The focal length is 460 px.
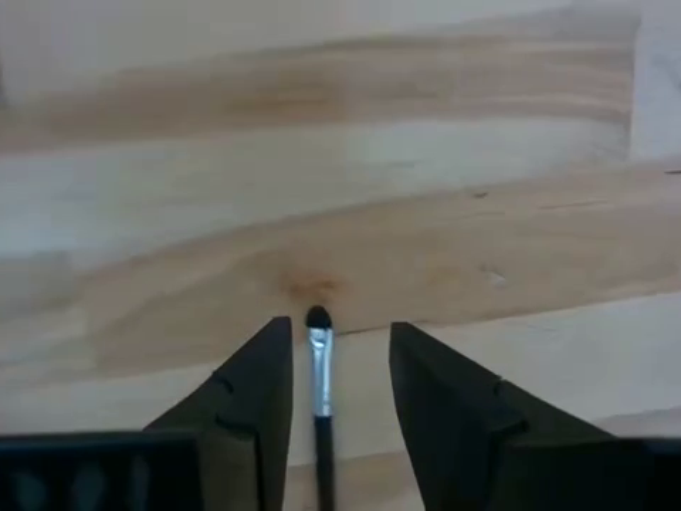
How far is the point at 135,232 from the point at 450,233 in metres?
0.091

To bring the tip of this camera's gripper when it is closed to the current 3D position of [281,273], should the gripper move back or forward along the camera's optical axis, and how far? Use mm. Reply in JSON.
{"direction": "forward", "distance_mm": 25}

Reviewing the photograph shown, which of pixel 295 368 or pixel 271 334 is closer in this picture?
pixel 271 334

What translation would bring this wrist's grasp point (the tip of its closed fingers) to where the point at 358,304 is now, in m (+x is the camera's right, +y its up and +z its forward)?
(0.004, 0.005, 0.030)

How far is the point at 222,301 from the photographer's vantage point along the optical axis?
0.135m

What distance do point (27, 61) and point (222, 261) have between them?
0.235ft

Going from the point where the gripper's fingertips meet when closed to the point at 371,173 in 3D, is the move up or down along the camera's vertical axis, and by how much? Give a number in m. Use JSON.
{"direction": "up", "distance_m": 0.043}

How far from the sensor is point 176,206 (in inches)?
4.94

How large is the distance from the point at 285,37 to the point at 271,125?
0.073 ft

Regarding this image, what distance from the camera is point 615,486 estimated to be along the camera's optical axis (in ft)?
0.139

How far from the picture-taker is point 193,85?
11.7 centimetres

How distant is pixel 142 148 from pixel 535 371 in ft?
0.455

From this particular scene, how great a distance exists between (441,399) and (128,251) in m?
0.096

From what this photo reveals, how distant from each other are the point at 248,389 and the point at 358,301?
0.073 meters

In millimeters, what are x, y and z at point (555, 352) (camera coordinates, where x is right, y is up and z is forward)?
(69, -31, 153)

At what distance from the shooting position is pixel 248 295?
5.33 inches

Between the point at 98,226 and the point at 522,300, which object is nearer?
the point at 98,226

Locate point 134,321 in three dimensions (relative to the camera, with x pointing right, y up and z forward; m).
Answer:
(-0.062, -0.020, 0.133)

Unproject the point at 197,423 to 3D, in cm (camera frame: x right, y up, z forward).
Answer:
(-1.9, -2.2, 5.9)

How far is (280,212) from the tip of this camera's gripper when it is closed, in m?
0.042

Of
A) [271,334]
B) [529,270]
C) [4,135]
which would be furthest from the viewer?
[529,270]

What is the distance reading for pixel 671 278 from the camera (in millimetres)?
150

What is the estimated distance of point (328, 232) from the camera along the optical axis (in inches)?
5.23

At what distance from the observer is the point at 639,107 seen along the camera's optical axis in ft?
0.437

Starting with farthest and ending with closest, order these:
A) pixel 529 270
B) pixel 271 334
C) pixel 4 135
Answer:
pixel 529 270, pixel 4 135, pixel 271 334

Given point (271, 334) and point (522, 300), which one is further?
point (522, 300)

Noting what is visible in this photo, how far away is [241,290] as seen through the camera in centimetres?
13.5
